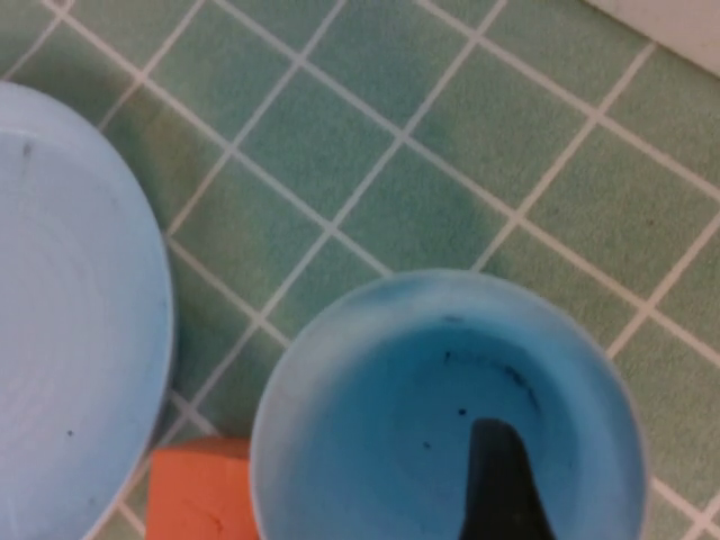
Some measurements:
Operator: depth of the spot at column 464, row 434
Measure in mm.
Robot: 207 mm
